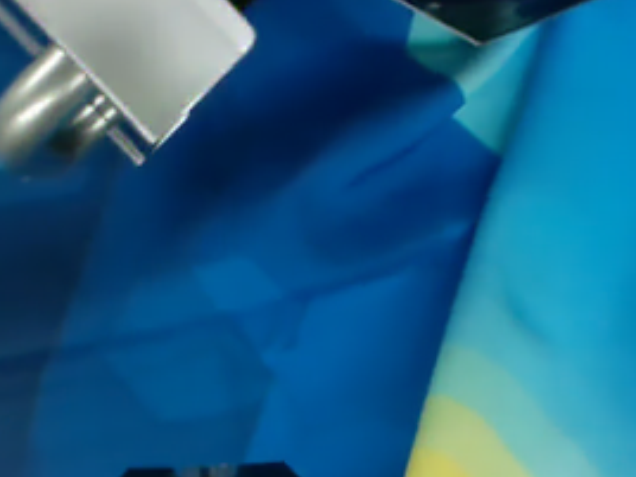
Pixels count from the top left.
[request] If you measured straight from pixel [172, 316] to pixel [388, 62] with a ruler, what would you get?
[1] 6.5 centimeters
[2] 2.9 centimeters
[3] 14.2 centimeters
[4] 1.3 centimeters
[reply] 3
[request] Has pixel [584, 22] got more than 30 centimeters of space between it and the camera?
[1] No
[2] Yes
[reply] 2
[request] Less than 100 centimeters between the lens and pixel [388, 62]?
[1] No
[2] Yes
[reply] 2
[request] Range to pixel [172, 316]?
[1] 78.1 centimeters
[2] 135.5 centimeters
[3] 45.0 centimeters
[reply] 3
[request] Which has the lower depth value, pixel [347, 46] or pixel [188, 10]?
[1] pixel [347, 46]
[2] pixel [188, 10]
[reply] 2
[request] Report the point-to-point distance between pixel [584, 22] and pixel [347, 46].
[1] 10.1 centimeters
[2] 5.1 centimeters
[3] 3.6 centimeters
[4] 7.2 centimeters
[reply] 1
